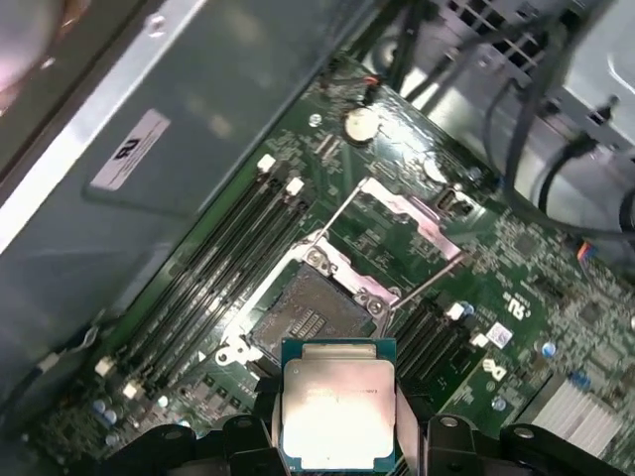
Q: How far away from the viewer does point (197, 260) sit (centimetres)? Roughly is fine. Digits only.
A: 23
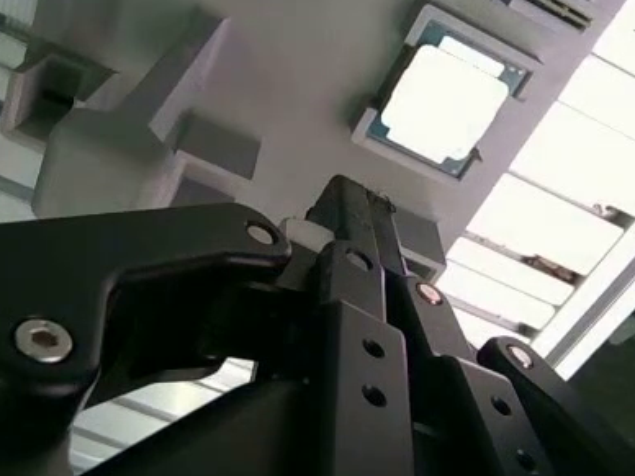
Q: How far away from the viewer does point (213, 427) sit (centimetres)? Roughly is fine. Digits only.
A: 8
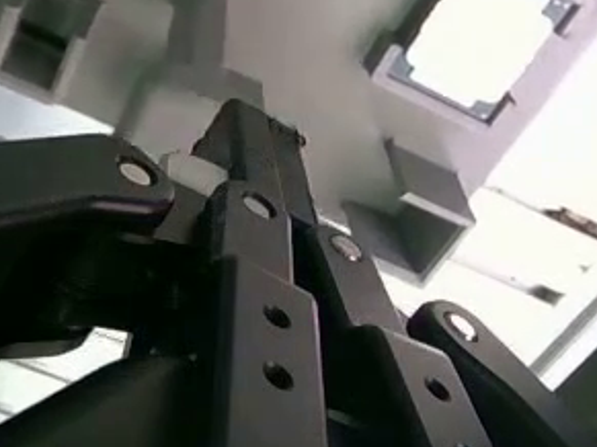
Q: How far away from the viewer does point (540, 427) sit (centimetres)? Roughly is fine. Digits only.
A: 11
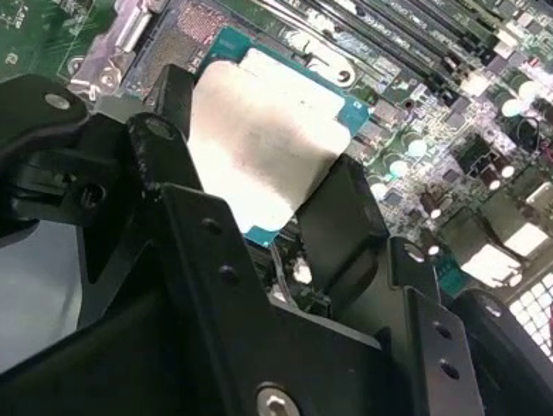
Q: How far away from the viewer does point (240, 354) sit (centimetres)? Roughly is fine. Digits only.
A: 7
